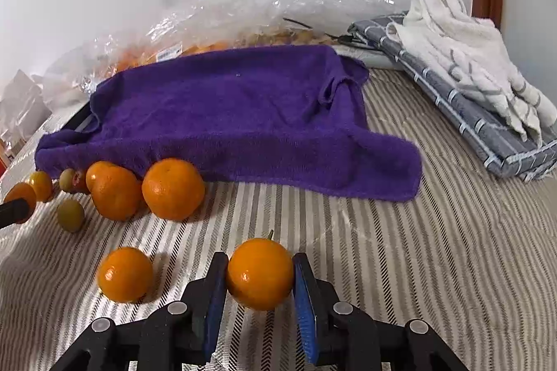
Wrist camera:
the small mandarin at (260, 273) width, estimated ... 2.8 cm
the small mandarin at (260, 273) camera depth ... 9.8 cm
